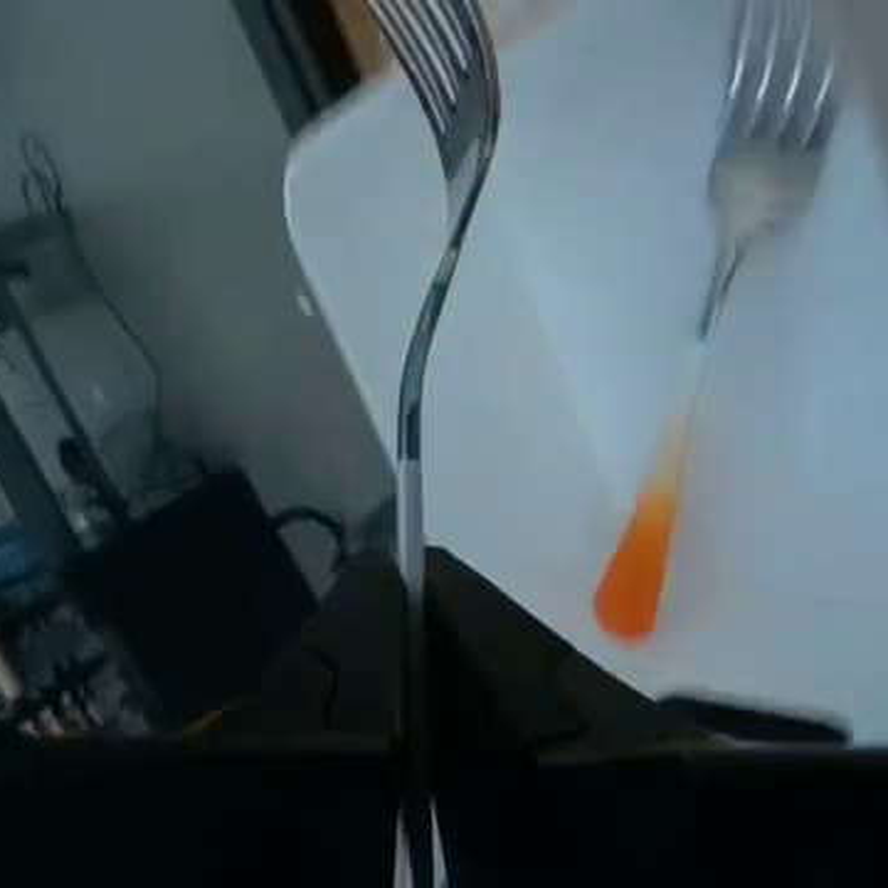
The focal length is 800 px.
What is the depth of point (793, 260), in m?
0.211
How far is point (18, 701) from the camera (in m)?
2.390
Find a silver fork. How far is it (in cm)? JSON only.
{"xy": [775, 131], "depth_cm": 19.9}
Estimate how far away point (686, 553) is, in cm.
27.6
